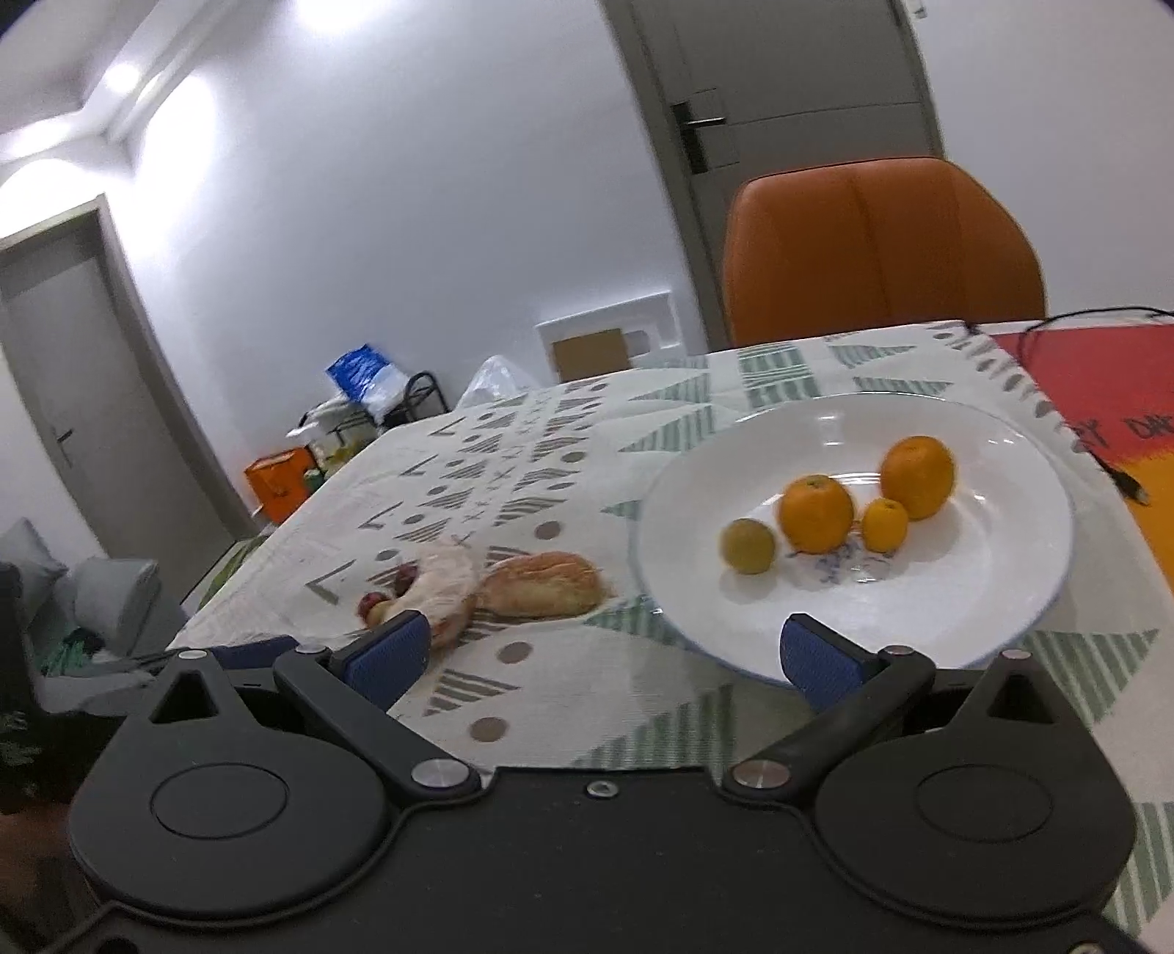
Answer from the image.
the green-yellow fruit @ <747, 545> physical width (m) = 0.027
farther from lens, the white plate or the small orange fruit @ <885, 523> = small orange fruit
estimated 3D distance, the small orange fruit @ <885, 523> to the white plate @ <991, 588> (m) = 0.060
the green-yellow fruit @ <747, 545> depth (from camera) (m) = 0.244
